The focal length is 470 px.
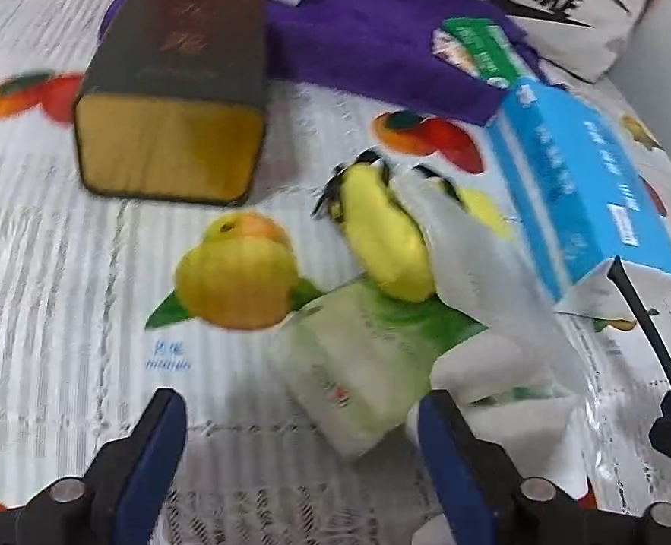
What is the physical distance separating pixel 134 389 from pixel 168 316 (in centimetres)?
3.3

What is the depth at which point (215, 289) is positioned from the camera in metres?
0.190

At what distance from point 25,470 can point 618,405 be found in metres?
0.290

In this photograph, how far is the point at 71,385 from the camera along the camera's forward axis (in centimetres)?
14.8

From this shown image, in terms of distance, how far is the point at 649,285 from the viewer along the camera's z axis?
23.1 centimetres

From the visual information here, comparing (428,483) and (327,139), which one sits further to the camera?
(327,139)

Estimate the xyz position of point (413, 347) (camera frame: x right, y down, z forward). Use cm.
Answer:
(2.9, 2.8, 17.2)

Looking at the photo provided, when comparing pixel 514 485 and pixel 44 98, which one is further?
pixel 44 98

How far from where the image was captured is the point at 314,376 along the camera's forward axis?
15.7 centimetres

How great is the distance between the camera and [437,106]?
31.3 cm

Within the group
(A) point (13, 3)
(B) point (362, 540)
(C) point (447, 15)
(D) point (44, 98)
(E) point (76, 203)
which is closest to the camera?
(B) point (362, 540)

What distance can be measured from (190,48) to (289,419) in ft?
0.519

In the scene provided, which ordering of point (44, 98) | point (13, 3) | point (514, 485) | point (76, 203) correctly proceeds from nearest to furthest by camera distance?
point (514, 485), point (76, 203), point (44, 98), point (13, 3)

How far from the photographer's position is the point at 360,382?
0.511ft

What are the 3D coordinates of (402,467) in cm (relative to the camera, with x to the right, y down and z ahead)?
(2.7, 7.7, 17.2)

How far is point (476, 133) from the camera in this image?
0.324 meters

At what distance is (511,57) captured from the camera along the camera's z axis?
38.0 cm

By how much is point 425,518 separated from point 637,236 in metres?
0.187

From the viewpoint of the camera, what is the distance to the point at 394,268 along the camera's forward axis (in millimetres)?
176

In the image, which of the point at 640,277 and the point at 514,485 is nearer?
the point at 514,485

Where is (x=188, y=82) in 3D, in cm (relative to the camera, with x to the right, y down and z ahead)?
(-5.6, -7.4, 16.4)

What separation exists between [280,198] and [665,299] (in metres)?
0.301

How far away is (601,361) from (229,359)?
20.9 centimetres
